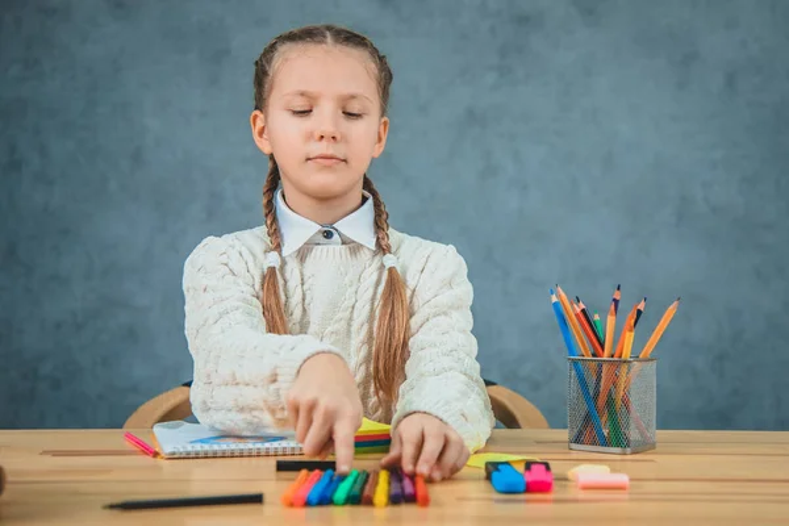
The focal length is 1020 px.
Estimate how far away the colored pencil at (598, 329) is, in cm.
110.8
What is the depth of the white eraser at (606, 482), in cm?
79.7
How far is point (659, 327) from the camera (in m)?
1.12
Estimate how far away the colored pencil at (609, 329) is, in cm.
109.2
